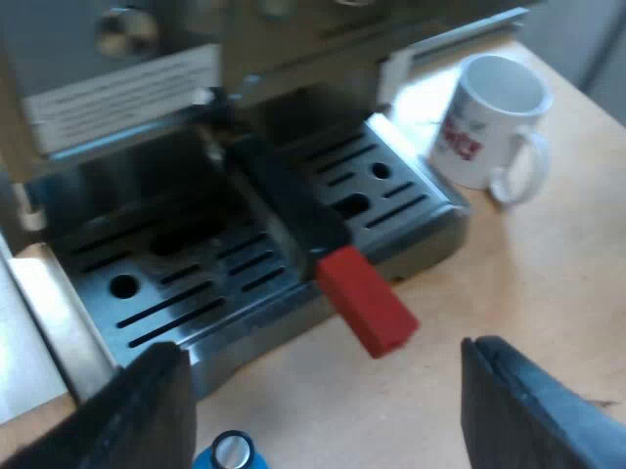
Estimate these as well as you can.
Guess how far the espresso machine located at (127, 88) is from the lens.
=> 209 mm
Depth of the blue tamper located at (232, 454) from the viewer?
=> 321 mm
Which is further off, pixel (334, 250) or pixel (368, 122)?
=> pixel (368, 122)
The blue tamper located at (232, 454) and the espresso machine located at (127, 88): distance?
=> 202 mm
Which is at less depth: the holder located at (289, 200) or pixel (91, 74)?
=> pixel (91, 74)
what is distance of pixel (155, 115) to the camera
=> 225 mm
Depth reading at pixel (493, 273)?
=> 514 mm
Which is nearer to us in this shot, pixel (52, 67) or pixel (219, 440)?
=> pixel (52, 67)
